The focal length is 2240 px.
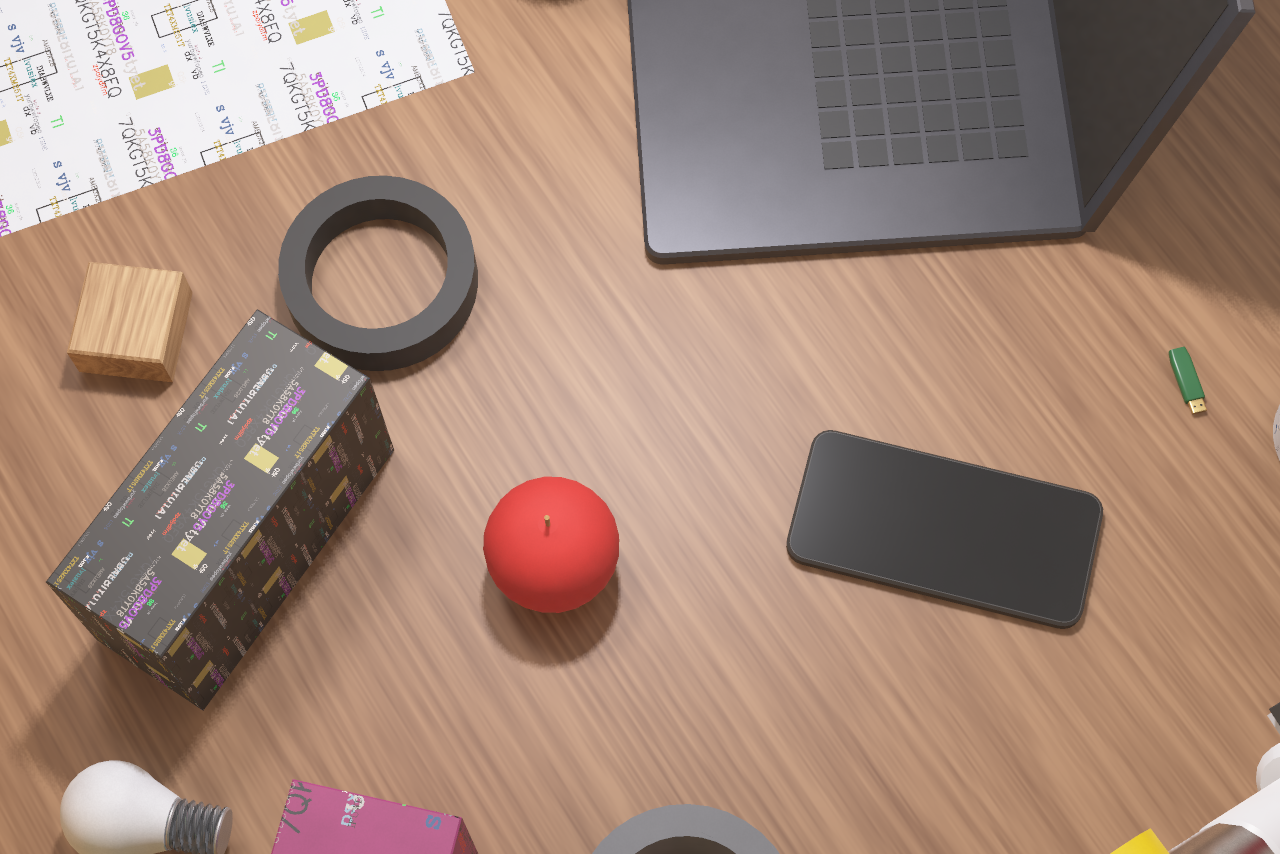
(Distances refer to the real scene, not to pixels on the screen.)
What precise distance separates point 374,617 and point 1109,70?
471 millimetres

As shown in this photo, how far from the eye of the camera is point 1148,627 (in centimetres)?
112.9

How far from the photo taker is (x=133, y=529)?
1052 millimetres

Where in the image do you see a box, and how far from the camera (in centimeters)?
(226, 509), 105.5 centimeters

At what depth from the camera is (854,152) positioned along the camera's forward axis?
121.7cm

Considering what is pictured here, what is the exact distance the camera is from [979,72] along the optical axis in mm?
1233

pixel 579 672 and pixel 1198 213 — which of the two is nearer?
pixel 579 672

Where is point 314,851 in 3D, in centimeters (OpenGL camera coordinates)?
(-14.1, -18.4, -97.0)

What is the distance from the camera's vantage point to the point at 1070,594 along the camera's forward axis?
3.699 ft

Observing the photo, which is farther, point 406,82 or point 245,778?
point 406,82

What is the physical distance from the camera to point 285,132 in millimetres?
1241

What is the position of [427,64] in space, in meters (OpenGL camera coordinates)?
(-0.119, 0.204, -1.255)

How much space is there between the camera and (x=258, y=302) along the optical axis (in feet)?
3.949

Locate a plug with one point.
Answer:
(1187, 379)

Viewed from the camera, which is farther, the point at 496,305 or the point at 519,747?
the point at 496,305

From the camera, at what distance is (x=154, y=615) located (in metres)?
1.036

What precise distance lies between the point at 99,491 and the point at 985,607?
1.513ft

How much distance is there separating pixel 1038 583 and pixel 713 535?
6.56 inches

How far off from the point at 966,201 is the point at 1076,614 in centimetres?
23.5
